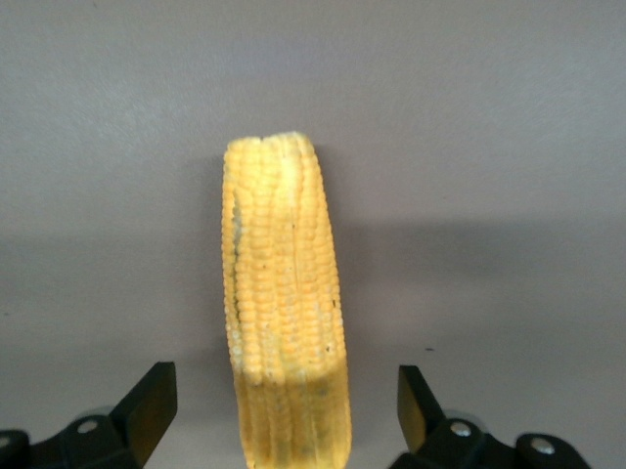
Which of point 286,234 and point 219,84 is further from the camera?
point 219,84

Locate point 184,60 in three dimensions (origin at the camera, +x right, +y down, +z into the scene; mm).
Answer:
(-60, -80, 171)

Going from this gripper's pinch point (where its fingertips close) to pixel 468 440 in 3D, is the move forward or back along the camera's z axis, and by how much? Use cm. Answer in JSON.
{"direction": "back", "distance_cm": 6.4}

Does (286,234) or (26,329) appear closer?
(286,234)

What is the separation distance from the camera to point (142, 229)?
0.182 m

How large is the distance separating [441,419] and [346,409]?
0.194 feet

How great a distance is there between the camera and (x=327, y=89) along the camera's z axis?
17.6cm

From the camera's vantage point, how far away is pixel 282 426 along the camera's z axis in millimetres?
149

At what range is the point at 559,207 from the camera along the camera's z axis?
187mm

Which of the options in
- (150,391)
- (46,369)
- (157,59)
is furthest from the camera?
(46,369)

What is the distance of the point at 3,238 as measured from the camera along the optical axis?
18.1 cm

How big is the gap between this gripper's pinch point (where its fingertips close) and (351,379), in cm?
4.8

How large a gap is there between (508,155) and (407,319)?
94 millimetres

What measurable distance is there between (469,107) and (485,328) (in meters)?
0.111

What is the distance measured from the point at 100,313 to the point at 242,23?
0.155 metres

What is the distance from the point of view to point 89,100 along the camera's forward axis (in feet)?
0.566

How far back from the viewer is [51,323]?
188 millimetres

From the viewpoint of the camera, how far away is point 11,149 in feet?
0.573

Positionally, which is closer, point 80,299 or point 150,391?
point 150,391

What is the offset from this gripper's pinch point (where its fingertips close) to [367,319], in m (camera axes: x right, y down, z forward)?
(0.037, -0.017, 0.029)

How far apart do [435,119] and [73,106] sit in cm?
16.9

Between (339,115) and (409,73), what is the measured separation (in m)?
0.038

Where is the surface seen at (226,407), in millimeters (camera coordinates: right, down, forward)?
(-47, 90, 198)

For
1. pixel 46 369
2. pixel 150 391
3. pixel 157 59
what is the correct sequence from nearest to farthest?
pixel 150 391, pixel 157 59, pixel 46 369

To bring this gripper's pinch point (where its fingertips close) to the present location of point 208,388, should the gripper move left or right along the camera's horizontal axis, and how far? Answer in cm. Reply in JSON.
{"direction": "left", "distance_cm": 4.5}

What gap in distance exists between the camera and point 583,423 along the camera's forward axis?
0.206 metres

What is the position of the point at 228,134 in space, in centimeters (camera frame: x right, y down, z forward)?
(-4.1, -4.8, 17.7)
